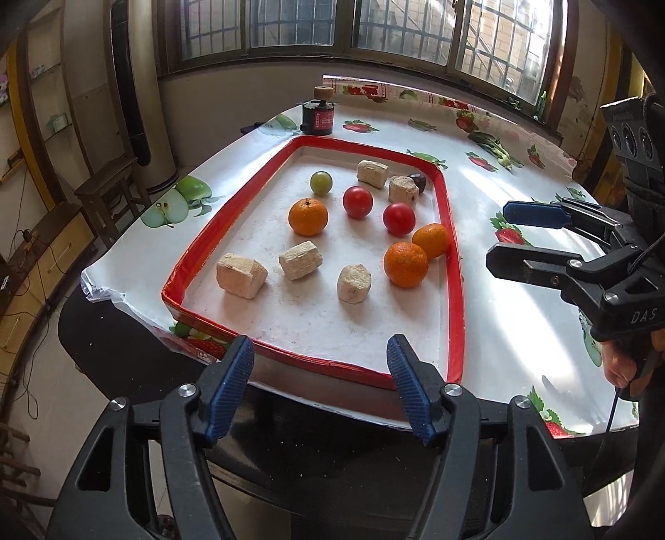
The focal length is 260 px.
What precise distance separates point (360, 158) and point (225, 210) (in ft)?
0.700

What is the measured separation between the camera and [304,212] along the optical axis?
0.217 meters

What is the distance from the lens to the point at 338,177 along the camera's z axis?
30.9 cm

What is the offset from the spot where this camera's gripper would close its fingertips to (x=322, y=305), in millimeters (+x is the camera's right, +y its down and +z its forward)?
(2, -11, 57)

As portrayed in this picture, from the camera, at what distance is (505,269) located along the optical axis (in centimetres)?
10.5

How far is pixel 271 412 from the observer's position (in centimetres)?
13.1

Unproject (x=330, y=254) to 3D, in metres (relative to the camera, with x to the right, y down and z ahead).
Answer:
(0.009, -0.015, 0.221)

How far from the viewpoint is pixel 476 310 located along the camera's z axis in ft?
0.631

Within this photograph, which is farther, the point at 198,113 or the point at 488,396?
the point at 198,113

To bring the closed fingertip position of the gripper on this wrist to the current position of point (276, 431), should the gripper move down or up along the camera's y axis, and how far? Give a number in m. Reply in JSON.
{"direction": "down", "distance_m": 0.056}

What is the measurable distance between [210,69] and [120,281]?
1796 millimetres

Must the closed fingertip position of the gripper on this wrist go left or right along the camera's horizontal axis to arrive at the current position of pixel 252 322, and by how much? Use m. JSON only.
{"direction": "left", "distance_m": 0.047}

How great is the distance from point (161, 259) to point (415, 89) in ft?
2.192

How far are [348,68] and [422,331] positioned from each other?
1.477 meters

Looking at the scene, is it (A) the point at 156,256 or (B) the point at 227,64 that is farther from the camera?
(B) the point at 227,64

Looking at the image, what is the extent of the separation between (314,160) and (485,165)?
0.361 metres

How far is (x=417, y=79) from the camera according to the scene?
100.3cm

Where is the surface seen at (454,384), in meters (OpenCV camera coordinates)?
(0.046, 0.039, 0.073)

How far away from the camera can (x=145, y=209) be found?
1.291 m

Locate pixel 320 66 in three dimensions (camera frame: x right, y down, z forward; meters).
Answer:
(0.006, -1.167, 1.102)

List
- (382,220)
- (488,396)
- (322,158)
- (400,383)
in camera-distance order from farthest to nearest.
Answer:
(322,158), (382,220), (488,396), (400,383)

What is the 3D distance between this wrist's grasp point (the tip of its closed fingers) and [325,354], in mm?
38

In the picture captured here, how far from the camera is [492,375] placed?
15.4 cm

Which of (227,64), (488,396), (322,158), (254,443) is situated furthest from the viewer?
(227,64)

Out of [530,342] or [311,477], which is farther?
[530,342]

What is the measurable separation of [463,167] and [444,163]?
0.142 ft

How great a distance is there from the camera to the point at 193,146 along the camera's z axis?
1687 mm
